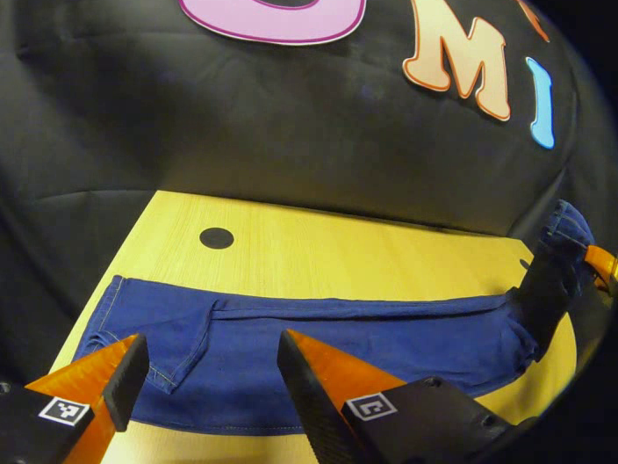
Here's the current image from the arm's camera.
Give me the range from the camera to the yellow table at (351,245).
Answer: It's roughly 47.9 cm from the lens.
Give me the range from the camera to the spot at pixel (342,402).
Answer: It's roughly 8.5 cm from the lens.
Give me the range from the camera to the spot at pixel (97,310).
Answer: It's roughly 23.4 cm from the lens.
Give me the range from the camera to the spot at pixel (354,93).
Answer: It's roughly 37.7 cm from the lens.
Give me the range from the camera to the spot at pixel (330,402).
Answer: It's roughly 8.6 cm from the lens.
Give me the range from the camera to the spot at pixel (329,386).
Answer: It's roughly 9.6 cm from the lens.
